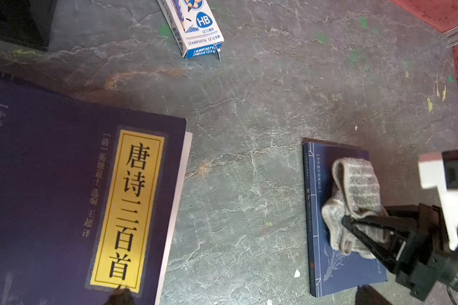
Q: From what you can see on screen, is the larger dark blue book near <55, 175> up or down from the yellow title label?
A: up
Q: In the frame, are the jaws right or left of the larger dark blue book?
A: right
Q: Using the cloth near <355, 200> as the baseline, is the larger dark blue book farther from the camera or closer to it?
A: closer
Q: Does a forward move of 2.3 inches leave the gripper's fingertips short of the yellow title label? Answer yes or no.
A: No.
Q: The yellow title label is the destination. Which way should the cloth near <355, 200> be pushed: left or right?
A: left
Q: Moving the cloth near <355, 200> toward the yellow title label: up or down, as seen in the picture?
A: down
